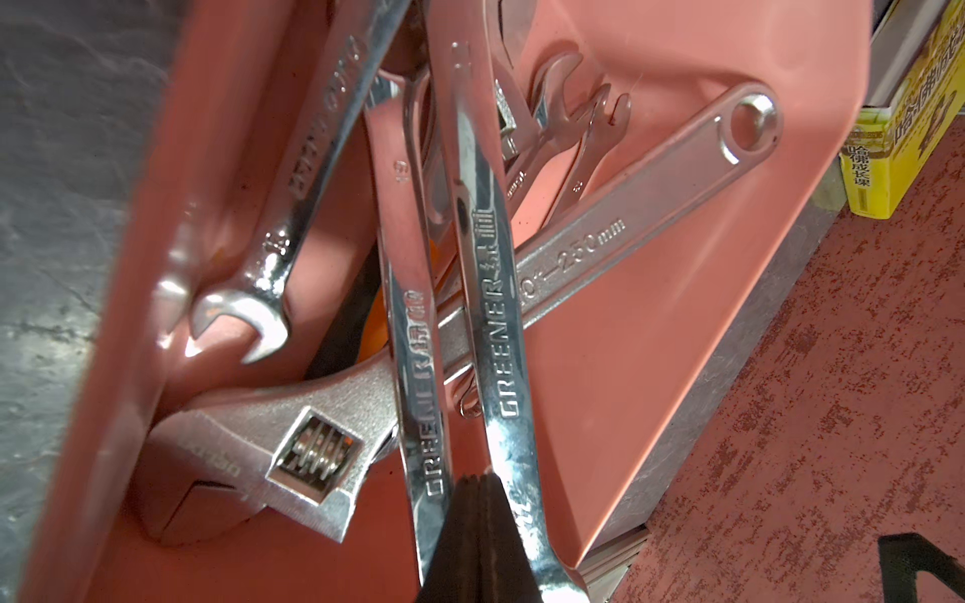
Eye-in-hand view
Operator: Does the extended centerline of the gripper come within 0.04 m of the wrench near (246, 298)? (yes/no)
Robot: No
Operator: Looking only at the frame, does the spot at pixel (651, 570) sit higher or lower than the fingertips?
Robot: Lower
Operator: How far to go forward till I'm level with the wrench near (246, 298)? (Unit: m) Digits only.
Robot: 0.033
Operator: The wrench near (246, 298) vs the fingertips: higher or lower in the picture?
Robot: Higher
